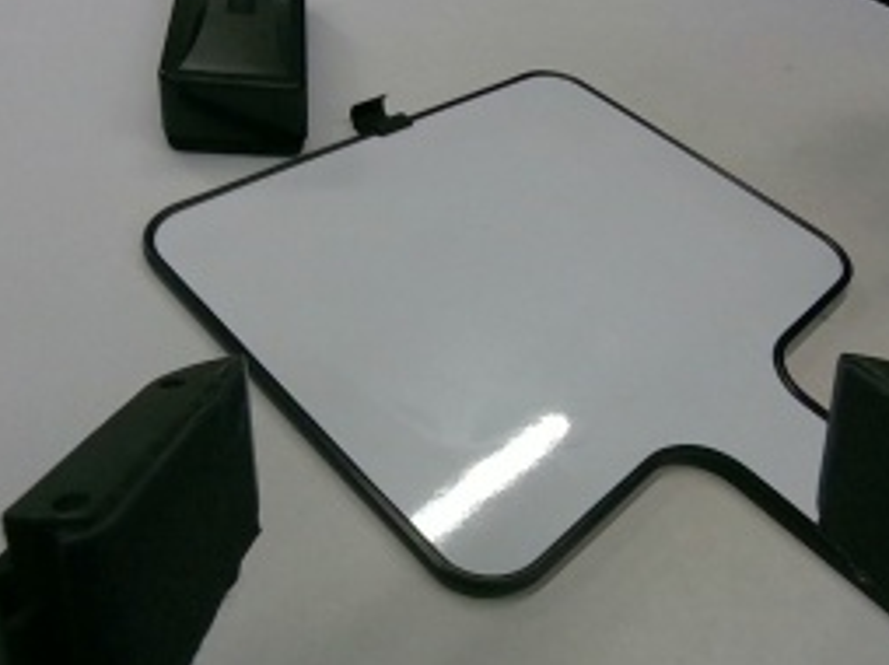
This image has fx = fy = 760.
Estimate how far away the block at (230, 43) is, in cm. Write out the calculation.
Actual span ~ 4.7 cm
Edges: (166, 43), (302, 43)
Span in pixels = 302 - 166 = 136 px
Depth = focal length * actual span / span in pixels = 760 * 4.7 / 136 = 26.3 cm
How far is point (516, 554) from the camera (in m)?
0.180
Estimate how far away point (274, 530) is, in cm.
17.8
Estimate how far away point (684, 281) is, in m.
0.260
